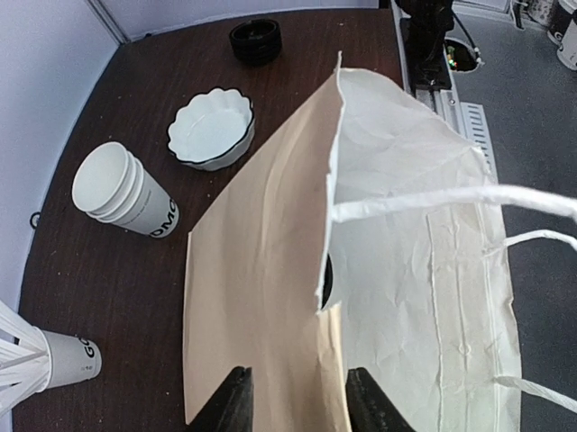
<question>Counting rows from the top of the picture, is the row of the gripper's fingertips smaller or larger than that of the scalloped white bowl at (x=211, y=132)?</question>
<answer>larger</answer>
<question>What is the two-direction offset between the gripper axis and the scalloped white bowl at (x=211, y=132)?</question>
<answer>0.137 m to the left / 0.035 m up</answer>
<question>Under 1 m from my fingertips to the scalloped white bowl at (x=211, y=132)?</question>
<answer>yes</answer>
